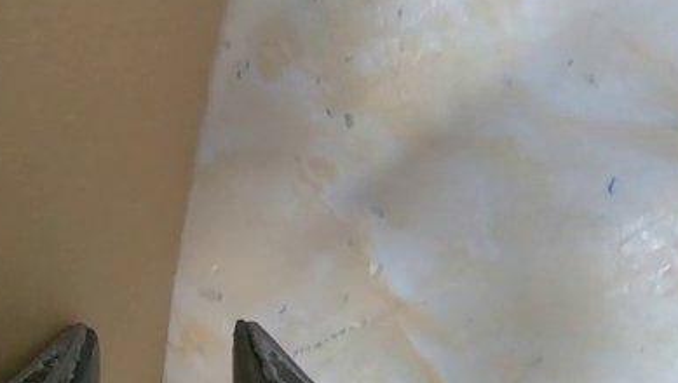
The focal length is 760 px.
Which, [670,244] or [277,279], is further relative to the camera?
[277,279]

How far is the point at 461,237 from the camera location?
0.176 metres

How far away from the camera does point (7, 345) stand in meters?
0.128

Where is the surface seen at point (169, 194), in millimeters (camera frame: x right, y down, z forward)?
(-41, 1, 177)

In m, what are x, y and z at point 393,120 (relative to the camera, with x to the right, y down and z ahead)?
(0.011, -0.015, 0.174)

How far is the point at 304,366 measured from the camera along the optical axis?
0.630ft

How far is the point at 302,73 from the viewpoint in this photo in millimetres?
176

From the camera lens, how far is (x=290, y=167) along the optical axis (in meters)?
0.182

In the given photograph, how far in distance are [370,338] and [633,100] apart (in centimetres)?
7.6

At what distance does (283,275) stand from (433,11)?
0.070m

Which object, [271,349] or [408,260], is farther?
[408,260]

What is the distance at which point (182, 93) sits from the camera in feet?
0.555

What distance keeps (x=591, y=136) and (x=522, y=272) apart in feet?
0.105

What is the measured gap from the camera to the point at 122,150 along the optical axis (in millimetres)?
151

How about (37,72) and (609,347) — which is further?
(609,347)

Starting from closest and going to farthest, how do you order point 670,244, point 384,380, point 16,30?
point 16,30 < point 670,244 < point 384,380

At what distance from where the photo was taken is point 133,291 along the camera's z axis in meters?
0.173

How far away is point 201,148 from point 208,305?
0.137ft

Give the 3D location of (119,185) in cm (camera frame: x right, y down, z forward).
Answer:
(-4.6, -0.1, 15.3)

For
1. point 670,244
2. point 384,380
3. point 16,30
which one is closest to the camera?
point 16,30

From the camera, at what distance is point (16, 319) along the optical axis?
12.8cm
